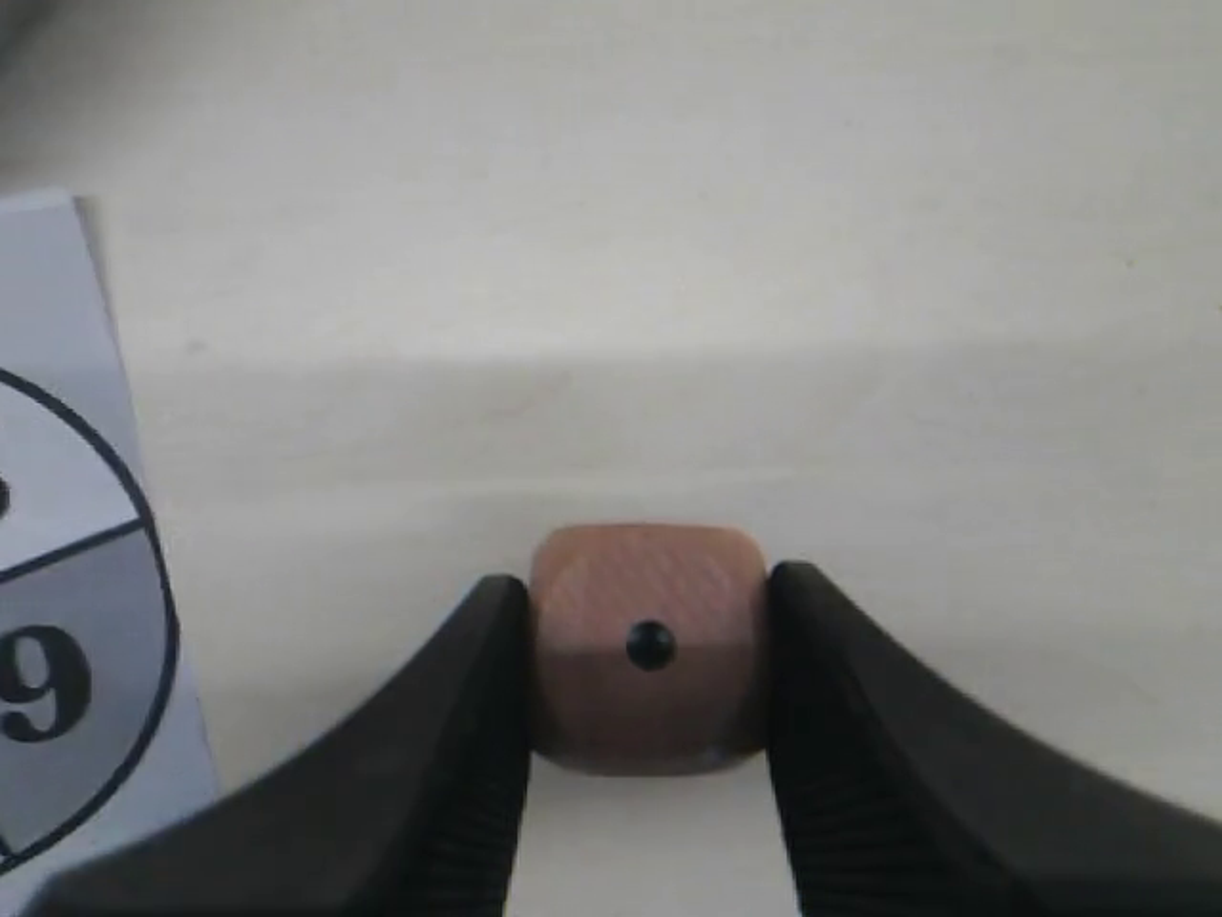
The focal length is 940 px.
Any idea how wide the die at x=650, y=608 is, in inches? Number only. 1.1
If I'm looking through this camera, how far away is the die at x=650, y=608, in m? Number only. 0.110
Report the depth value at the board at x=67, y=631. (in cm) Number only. 18.3
